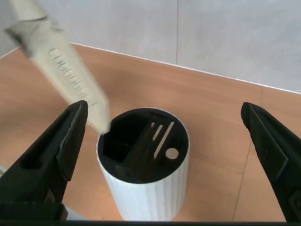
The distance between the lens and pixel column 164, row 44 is 70.9 cm.
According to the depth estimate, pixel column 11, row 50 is 94.8 cm from the camera.
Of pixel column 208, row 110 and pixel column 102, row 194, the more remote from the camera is pixel column 208, row 110.
